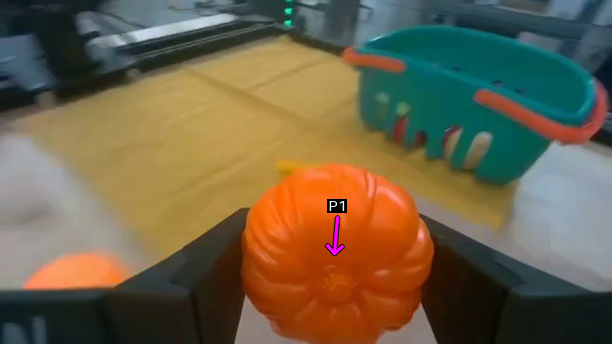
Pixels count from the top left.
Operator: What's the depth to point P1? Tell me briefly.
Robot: The camera is 7.7cm from point P1.
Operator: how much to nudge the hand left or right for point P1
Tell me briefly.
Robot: About 0.3cm left.
